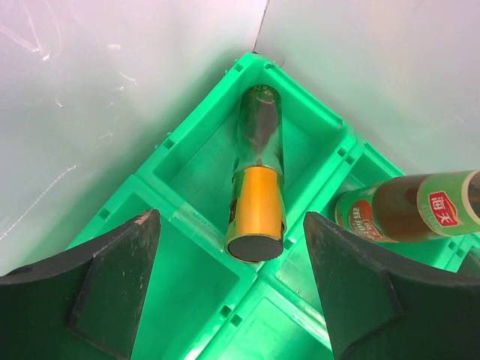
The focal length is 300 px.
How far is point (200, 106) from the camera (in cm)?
23.8
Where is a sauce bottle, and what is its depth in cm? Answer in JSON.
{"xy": [415, 208], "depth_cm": 19.3}
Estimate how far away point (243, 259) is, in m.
0.207
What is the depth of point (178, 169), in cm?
29.0
